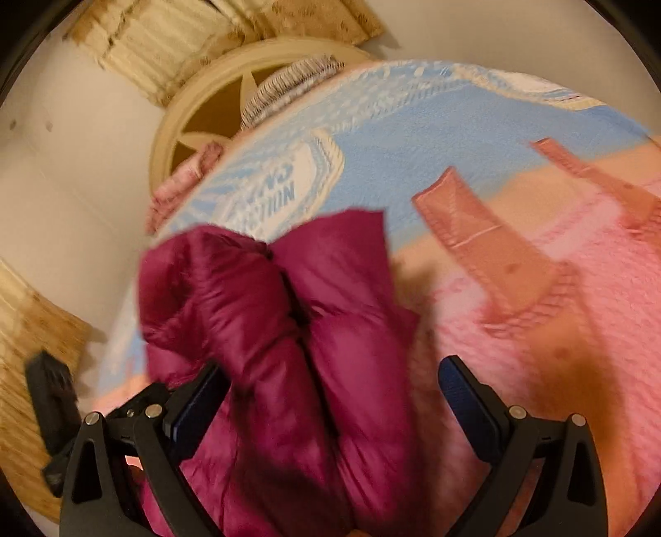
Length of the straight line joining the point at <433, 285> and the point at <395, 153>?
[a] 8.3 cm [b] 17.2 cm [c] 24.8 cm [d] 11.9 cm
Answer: b
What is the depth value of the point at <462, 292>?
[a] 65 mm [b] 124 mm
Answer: b
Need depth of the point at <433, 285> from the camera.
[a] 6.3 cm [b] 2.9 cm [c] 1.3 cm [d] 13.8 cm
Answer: d
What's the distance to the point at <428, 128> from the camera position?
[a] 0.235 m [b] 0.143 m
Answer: a
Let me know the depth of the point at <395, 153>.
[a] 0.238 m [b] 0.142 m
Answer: a
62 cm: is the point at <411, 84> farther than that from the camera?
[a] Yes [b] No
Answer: b
